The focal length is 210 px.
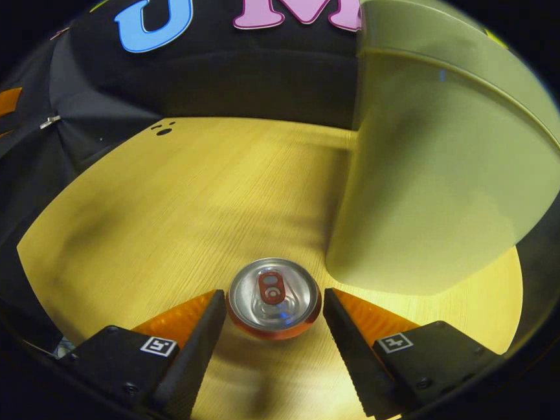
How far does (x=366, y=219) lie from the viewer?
14.5 cm

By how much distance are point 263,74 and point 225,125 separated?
0.210 metres

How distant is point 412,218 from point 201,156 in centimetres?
43.6

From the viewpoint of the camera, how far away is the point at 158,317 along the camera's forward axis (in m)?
0.092

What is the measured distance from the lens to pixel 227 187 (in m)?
0.350

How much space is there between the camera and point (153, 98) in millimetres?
532

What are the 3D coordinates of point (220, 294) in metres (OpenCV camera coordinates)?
(-0.043, 0.070, 0.136)

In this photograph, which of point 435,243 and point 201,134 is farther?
point 201,134

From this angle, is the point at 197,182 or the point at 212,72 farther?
the point at 212,72

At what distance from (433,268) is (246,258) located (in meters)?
0.214

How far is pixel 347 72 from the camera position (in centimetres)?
34.6

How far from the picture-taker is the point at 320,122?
52.7cm

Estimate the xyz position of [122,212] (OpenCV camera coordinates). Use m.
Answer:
(-0.295, 0.007, 0.309)

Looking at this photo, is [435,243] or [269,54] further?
[269,54]

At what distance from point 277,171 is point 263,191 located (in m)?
0.067

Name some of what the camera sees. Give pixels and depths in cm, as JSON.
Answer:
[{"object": "garbage bin", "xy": [439, 187], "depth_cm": 9.3}, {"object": "wooden desktop", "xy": [167, 213], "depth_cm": 30.7}, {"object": "upright pop can", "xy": [274, 298], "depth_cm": 12.3}]

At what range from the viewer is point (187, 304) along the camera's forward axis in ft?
0.380

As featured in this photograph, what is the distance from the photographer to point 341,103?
0.439 metres
